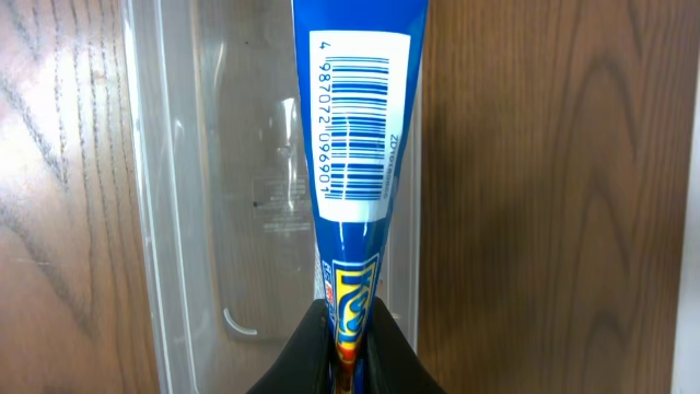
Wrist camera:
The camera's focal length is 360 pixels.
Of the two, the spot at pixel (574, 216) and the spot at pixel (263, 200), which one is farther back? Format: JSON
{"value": "spot at pixel (574, 216)"}
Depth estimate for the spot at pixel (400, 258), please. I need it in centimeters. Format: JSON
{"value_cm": 29.2}
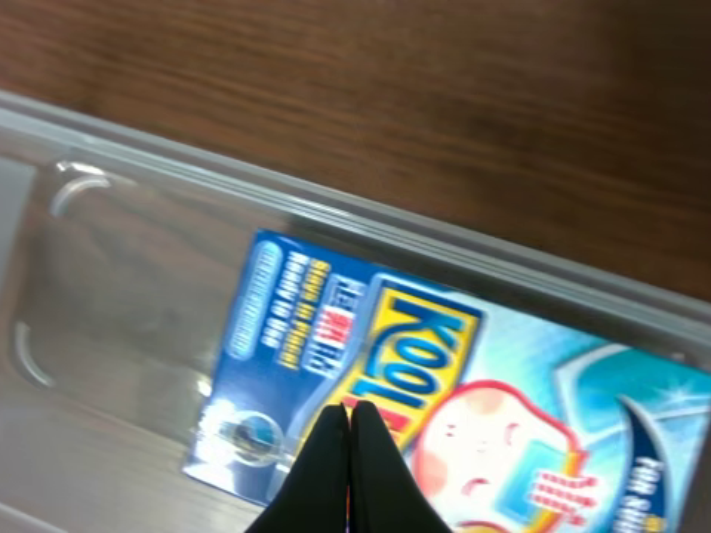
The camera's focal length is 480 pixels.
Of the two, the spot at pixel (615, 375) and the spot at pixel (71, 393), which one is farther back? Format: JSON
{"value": "spot at pixel (71, 393)"}
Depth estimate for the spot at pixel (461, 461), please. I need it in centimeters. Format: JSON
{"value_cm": 18.1}
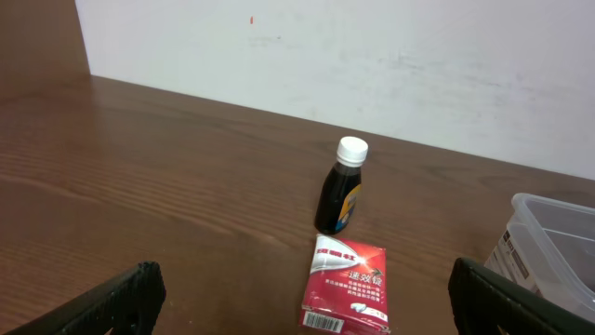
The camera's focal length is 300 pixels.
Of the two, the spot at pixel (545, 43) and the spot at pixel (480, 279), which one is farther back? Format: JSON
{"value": "spot at pixel (545, 43)"}
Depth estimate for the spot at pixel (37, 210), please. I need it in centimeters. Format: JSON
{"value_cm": 31.7}
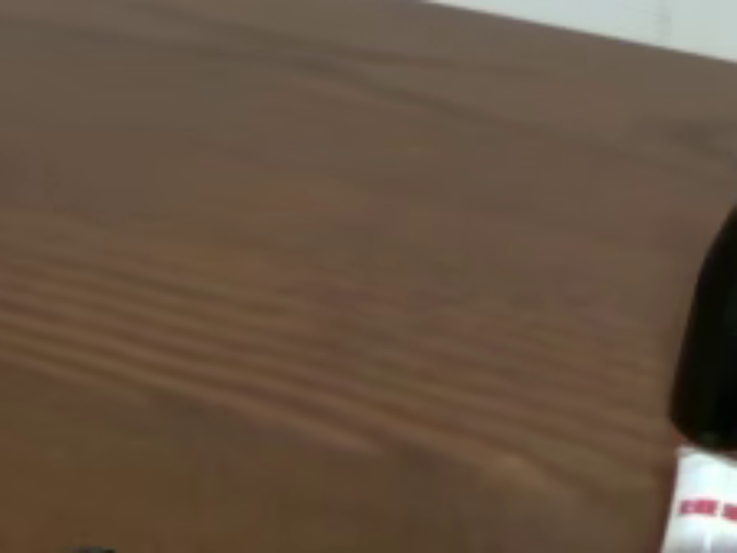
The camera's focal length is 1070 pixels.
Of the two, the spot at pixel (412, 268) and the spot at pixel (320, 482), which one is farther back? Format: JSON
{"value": "spot at pixel (412, 268)"}
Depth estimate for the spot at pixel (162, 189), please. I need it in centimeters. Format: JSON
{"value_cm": 46.3}
